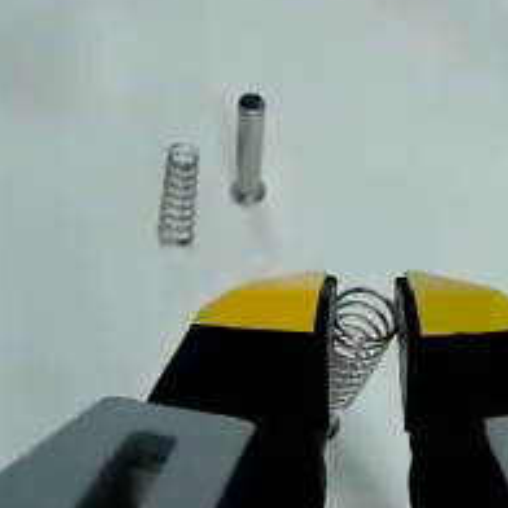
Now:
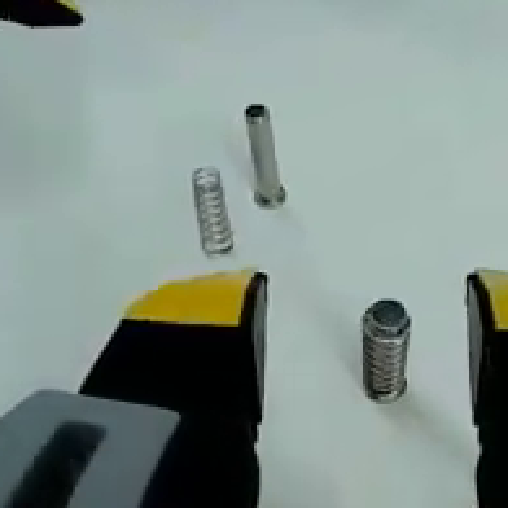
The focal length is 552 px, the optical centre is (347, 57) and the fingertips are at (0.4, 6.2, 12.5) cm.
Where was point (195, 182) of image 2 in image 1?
[170, 158]
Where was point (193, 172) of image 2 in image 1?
[170, 146]
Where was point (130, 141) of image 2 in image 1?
[115, 89]
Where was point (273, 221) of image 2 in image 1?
[245, 219]
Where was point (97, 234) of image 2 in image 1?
[51, 188]
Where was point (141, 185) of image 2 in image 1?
[114, 139]
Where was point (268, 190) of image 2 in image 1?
[246, 185]
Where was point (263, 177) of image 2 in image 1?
[243, 171]
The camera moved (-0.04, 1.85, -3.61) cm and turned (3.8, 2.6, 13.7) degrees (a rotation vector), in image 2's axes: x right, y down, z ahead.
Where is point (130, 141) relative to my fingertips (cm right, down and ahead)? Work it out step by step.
In image 1: (115, 89)
Lens distortion: large, but it mostly cancels out here
With the camera's turn undone = (115, 89) rotated by (-3.8, -2.6, -13.7) degrees = (102, 185)
Disparity in y = 185 − 141 = 44 px
Pixels from centre = 185 − 57 = 128 px
Depth = (focal length × move down − pixels from centre × move ahead) ÷ disparity = (552 × 1.85 − 128 × (-3.61)) ÷ 44 = (1021.2 − (-462.08)) ÷ 44 = 1483.28 ÷ 44 = 33.7 cm
Right of the camera ≈ -14.1 cm
Down from the camera ≈ 5.5 cm
From the fingertips = (right, down, depth) − fingertips = (-14.1, 5.5, 33.7) − (0.4, 6.2, 12.5) = (-14.5, -0.7, 21.2) cm
Between the fingers? no
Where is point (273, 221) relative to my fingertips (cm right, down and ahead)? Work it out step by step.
In image 1: (245, 219)
Lens distortion: small
With the camera's turn undone = (245, 219) rotated by (-3.8, -2.6, -13.7) degrees = (264, 284)
Disparity in y = 284 − 221 = 63 px
Pixels from centre = 284 − 57 = 227 px
Depth = (focal length × move down − pixels from centre × move ahead) ÷ disparity = (552 × 1.85 − 227 × (-3.61)) ÷ 63 = (1021.2 − (-819.47)) ÷ 63 = 1840.67 ÷ 63 = 29.2 cm
Right of the camera ≈ -4.1 cm
Down from the camera ≈ 9.0 cm
From the fingertips = (right, down, depth) − fingertips = (-4.1, 9.0, 29.2) − (0.4, 6.2, 12.5) = (-4.5, 2.8, 16.7) cm
Between the fingers? no
